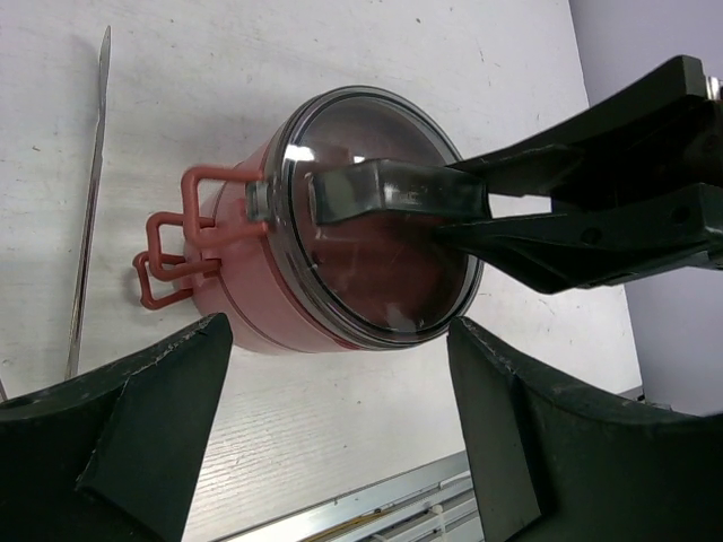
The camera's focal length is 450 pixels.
the spot at pixel (618, 237) vs the spot at pixel (167, 302) nearer = spot at pixel (618, 237)
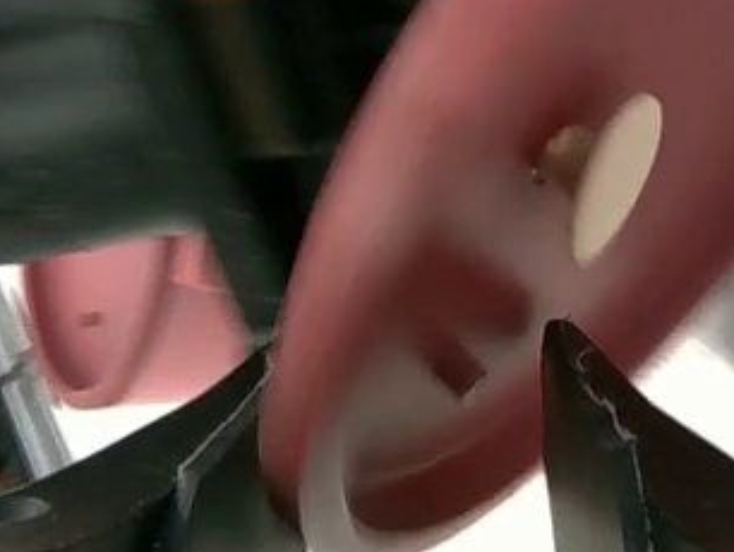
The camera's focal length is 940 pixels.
the spot at pixel (658, 519) vs the spot at pixel (322, 92) nearer = spot at pixel (658, 519)
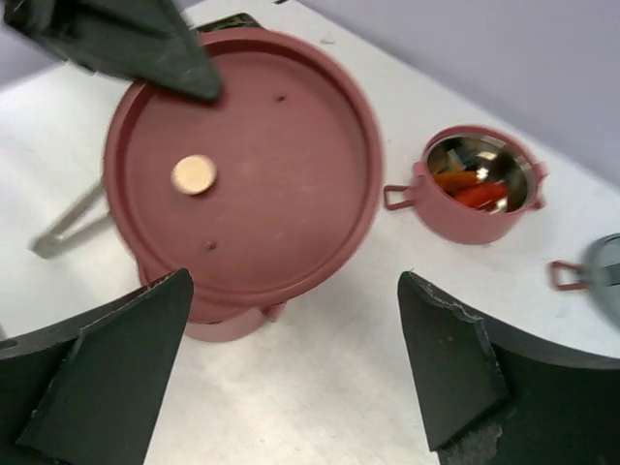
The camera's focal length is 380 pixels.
the spot at pixel (242, 264) vs the spot at pixel (81, 255) nearer = spot at pixel (242, 264)
